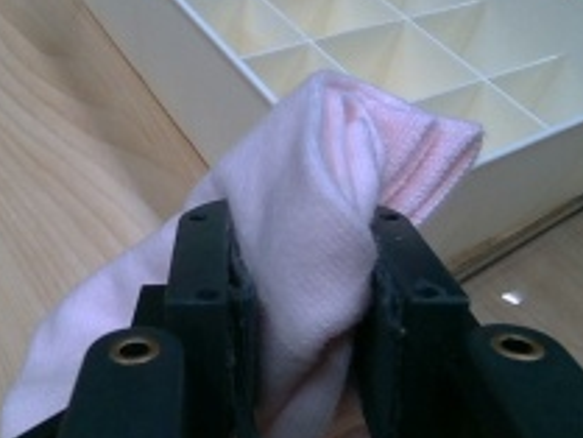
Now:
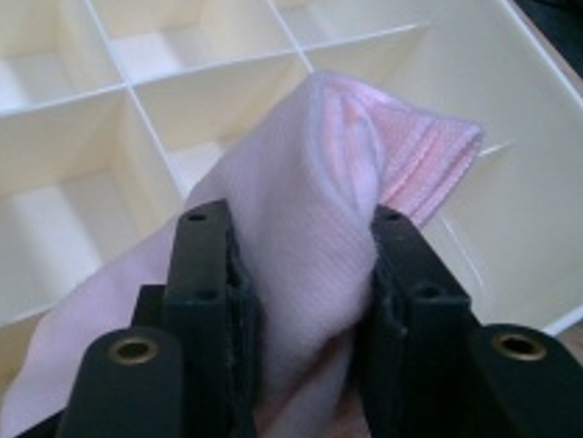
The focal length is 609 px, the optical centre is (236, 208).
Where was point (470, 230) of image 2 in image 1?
[553, 125]
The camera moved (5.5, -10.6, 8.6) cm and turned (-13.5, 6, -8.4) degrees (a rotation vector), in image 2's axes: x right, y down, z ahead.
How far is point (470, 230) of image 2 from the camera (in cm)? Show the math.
Match in image 1: (553, 125)
Lens distortion: small
Without the rotation = (553, 125) rotated by (13.5, -6, 8.4) degrees = (509, 24)
Disparity in y = 24 - 230 = -206 px
Pixels from centre = 24 - 208 = -184 px
Depth = (focal length × move down - pixels from centre × move ahead) / disparity = (609 × (-10.6) - (-184) × 8.6) / (-206) = (-6455.4 - (-1582.4)) / (-206) = -4873 / (-206) = 23.7 cm
